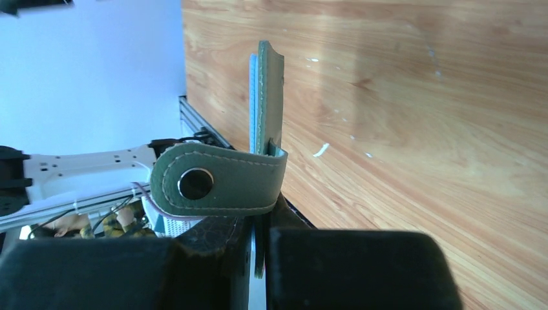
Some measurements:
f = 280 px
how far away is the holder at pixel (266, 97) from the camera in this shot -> 0.113 meters
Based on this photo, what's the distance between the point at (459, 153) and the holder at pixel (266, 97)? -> 0.172 meters
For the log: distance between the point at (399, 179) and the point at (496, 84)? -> 0.106 meters
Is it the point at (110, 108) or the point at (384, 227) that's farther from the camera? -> The point at (110, 108)
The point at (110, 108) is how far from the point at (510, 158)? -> 0.831 meters
